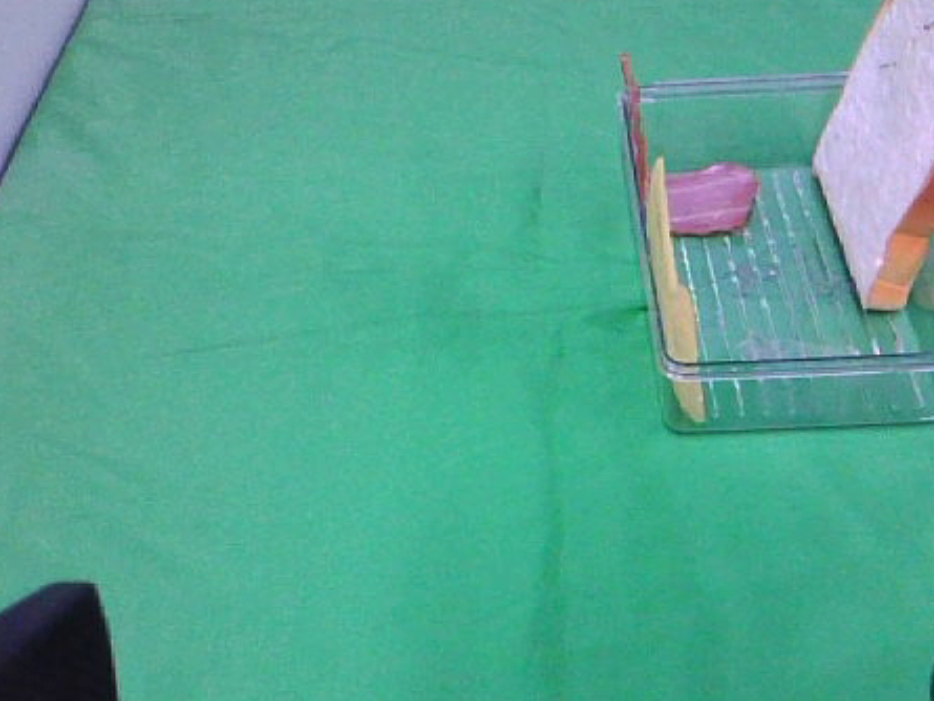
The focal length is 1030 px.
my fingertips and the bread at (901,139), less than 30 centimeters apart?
Nope.

